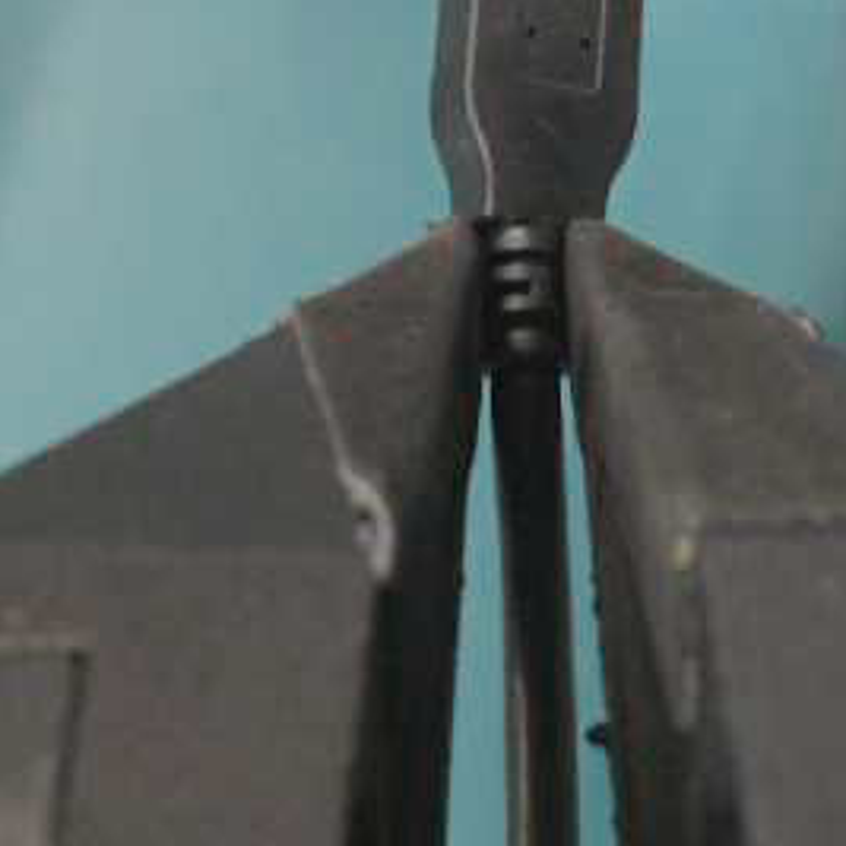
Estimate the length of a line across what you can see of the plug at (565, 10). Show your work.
Real span ≈ 1.6 cm
Edge pixels: (442, 0), (641, 17)
Apparent span = √((641 − 442)² + (17 − 0)²) = 200 px
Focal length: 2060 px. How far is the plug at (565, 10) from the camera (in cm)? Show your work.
Depth = focal length × real span ÷ apparent span = 2060 × 1.6 ÷ 200 = 16.5 cm
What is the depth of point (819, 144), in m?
0.229
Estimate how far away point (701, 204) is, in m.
0.226
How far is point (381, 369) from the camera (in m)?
0.111
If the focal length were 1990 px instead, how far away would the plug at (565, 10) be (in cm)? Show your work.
Depth = focal length × real span ÷ apparent span = 1990 × 1.6 ÷ 200 = 15.9 cm
